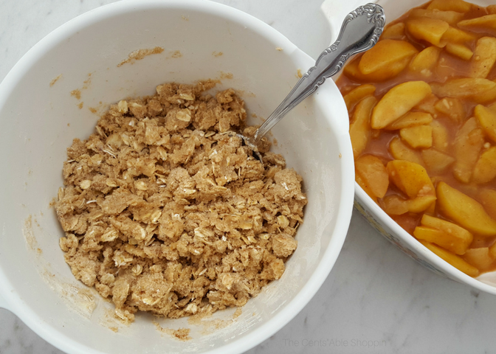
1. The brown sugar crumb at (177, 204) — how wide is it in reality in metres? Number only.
0.162
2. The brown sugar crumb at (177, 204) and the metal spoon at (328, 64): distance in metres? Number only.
0.132
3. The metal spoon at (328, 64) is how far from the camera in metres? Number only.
0.308
